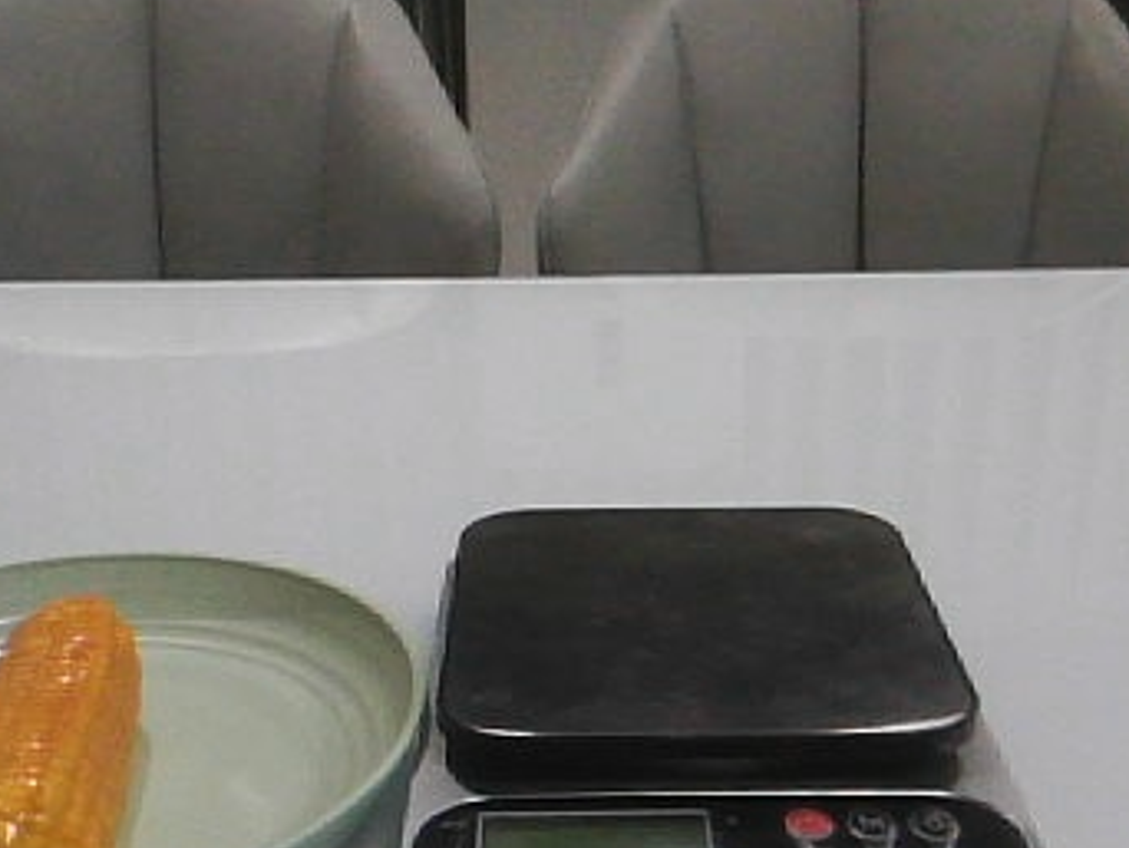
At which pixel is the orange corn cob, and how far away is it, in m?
(28, 800), 0.351 m
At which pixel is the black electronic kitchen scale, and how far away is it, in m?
(698, 737), 0.394 m
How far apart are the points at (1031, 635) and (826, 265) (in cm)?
74.1
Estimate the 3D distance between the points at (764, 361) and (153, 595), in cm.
39.9
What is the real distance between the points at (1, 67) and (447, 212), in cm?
35.5
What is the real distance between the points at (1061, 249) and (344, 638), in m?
0.832
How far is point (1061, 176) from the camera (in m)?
1.166
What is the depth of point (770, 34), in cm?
121.8
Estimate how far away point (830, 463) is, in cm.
67.8
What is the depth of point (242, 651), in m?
0.496
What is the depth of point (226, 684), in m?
0.485
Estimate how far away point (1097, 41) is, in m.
1.181
